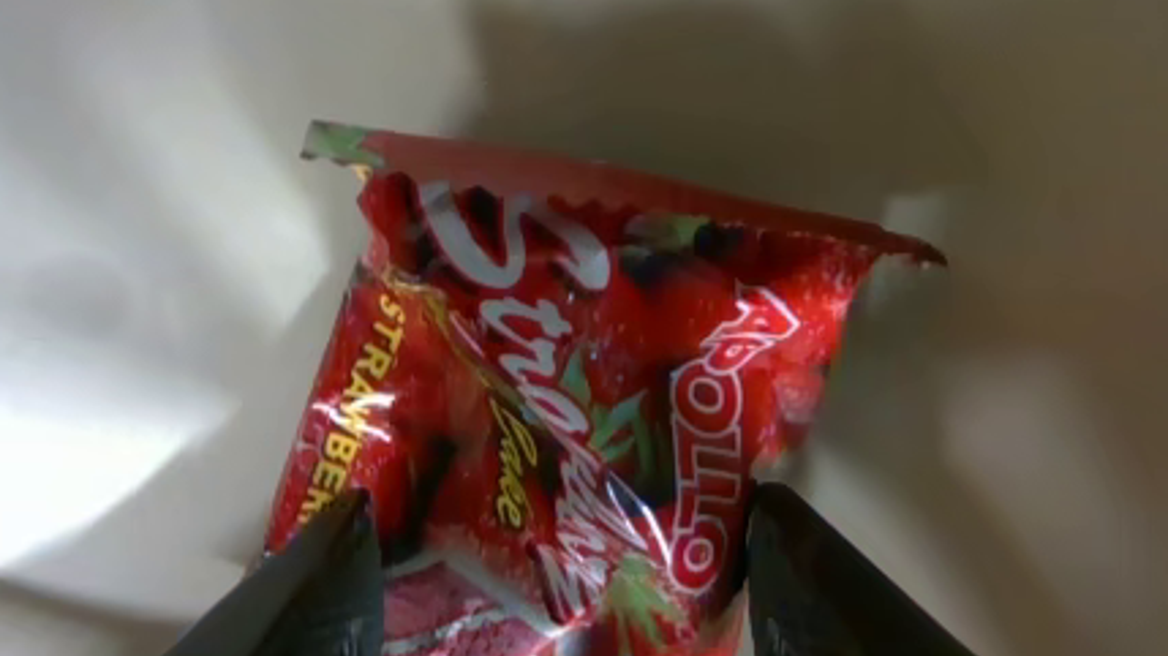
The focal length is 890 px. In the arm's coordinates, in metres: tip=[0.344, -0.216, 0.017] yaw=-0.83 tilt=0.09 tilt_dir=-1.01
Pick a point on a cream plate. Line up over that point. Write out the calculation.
Cream plate: pixel (23, 137)
Where the gripper would land: (562, 532)
Error right in the picture ≈ -0.055 m
Error up in the picture ≈ 0.039 m
Picture right, in the arm's axes = (cos(yaw), sin(yaw)) = (cos(-0.83), sin(-0.83)) = (0.675, -0.738)
Picture up, in the arm's axes = (-sin(yaw), cos(yaw)) = (0.738, 0.675)
Move = error right × picture right + error up × picture up = -0.055 × (0.675, -0.738) + 0.039 × (0.738, 0.675) = (-0.008, 0.067) m
New position = tip + move = (0.344, -0.216) + (-0.008, 0.067) = (0.336, -0.149) m
Length of the move = √((-0.008)² + 0.067²) = 0.067 m
Lined up before the move (within 0.02 m)? 0.067 ≥ 0.02, so no
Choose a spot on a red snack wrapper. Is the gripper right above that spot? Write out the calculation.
Red snack wrapper: pixel (570, 406)
Where the gripper would land: (562, 532)
Error right in the picture ≈ 0.000 m
Error up in the picture ≈ 0.023 m
Picture right, in the arm's axes = (cos(yaw), sin(yaw)) = (cos(-0.83), sin(-0.83)) = (0.675, -0.738)
Picture up, in the arm's axes = (-sin(yaw), cos(yaw)) = (0.738, 0.675)
Move = error right × picture right + error up × picture up = 0.000 × (0.675, -0.738) + 0.023 × (0.738, 0.675) = (0.017, 0.016) m
New position = tip + move = (0.344, -0.216) + (0.017, 0.016) = (0.361, -0.200) m
Length of the move = √(0.017² + 0.016²) = 0.023 m
Lined up (within 0.02 m)? 0.023 ≥ 0.02, so no
